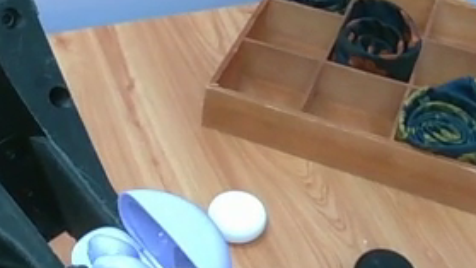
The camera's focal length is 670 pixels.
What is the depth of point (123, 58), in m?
0.72
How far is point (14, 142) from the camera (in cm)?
26.0
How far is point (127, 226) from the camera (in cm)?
20.5
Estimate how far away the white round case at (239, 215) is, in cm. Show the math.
True size ~ 4.9 cm
Endpoints: (223, 191), (255, 238)
Apparent size = sqrt((255 - 223)**2 + (238 - 191)**2) = 57 px
Depth = focal length * true size / apparent size = 670 * 4.9 / 57 = 57.6 cm
